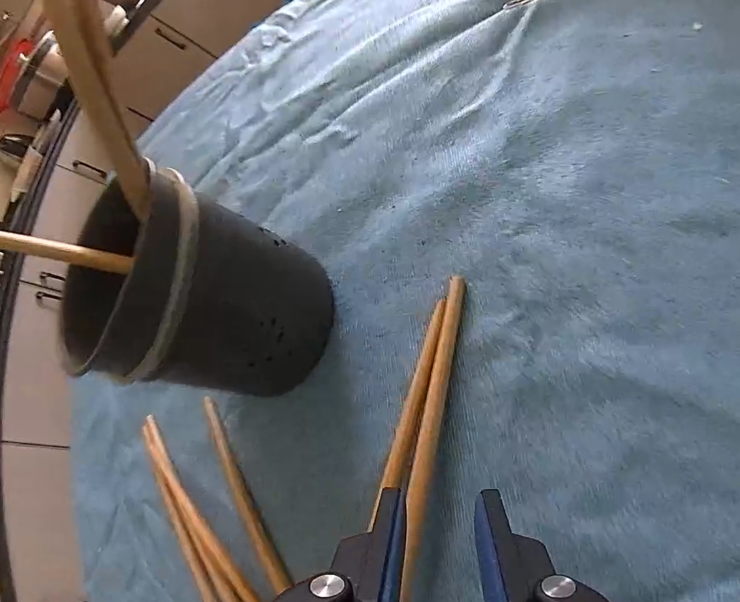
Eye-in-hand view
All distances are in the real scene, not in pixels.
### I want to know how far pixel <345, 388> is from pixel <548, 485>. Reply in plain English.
The Euclidean distance from pixel <345, 388> to pixel <548, 485> measures 9.2 cm.

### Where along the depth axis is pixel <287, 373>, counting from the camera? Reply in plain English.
The image puts pixel <287, 373> at a depth of 18.8 cm.

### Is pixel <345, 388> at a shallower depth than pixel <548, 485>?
no

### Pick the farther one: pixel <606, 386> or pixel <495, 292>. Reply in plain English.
Comparing pixel <606, 386> with pixel <495, 292>, the object at greater depth is pixel <495, 292>.

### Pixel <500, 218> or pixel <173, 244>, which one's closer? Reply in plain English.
Comparing pixel <173, 244> with pixel <500, 218>, the nearer to the camera is pixel <173, 244>.

